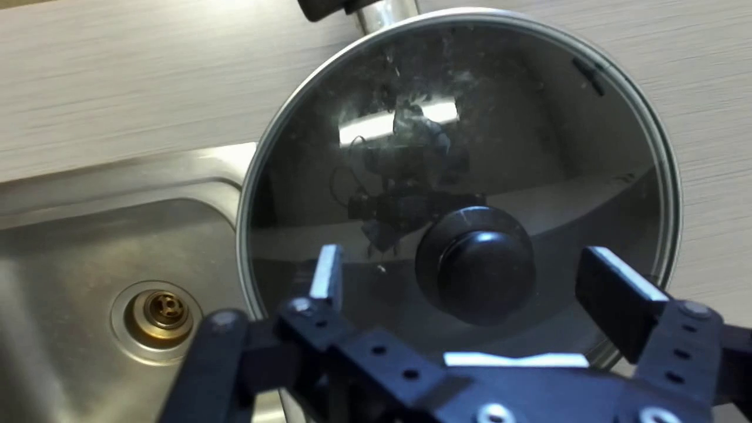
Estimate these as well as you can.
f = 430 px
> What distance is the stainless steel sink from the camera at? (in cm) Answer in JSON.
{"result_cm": 53.3}
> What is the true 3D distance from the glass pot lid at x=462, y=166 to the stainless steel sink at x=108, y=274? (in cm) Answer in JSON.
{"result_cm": 49.8}
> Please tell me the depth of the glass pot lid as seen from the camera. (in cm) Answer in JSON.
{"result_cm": 22.3}
